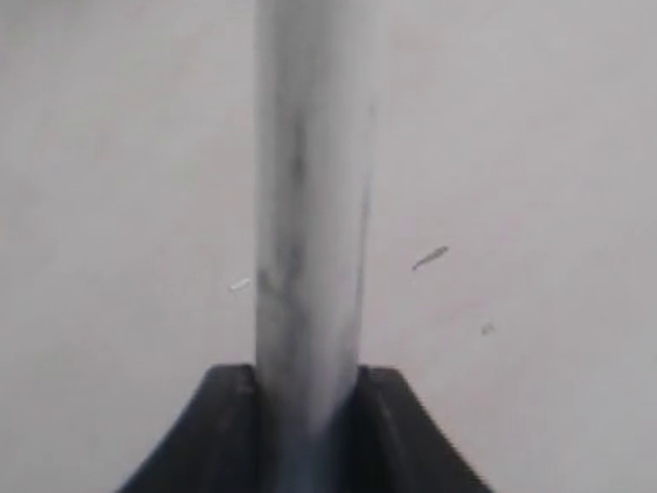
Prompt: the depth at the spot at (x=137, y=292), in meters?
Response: 0.259 m

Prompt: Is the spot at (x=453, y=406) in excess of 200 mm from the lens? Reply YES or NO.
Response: YES

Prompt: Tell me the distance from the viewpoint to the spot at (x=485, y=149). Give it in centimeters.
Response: 26.6 cm

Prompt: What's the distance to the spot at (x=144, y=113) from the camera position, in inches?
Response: 9.7 in

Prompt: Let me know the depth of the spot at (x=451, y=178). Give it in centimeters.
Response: 26.6 cm

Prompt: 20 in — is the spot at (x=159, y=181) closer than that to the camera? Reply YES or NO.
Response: YES

